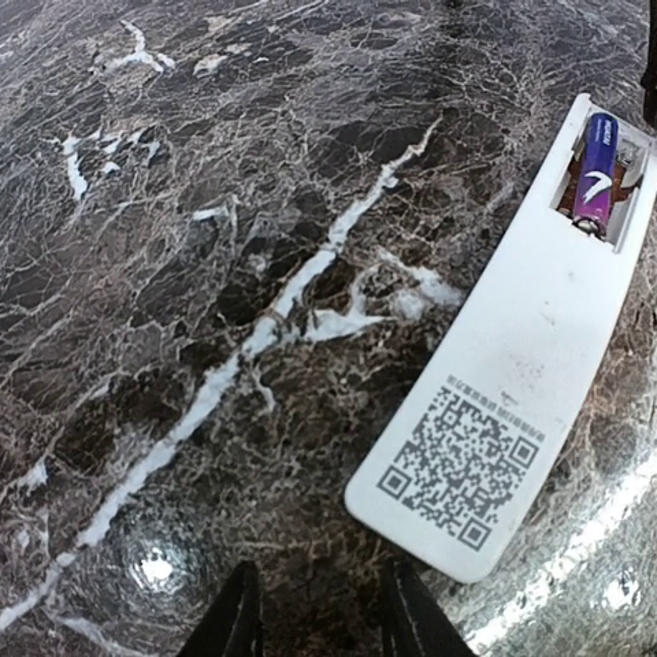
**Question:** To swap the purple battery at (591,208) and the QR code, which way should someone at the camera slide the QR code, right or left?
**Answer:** Right.

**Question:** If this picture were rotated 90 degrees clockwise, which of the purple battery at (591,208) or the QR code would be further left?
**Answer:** The QR code.

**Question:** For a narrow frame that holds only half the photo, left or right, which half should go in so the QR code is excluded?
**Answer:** Left.

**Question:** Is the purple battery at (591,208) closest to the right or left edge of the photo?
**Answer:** Right.

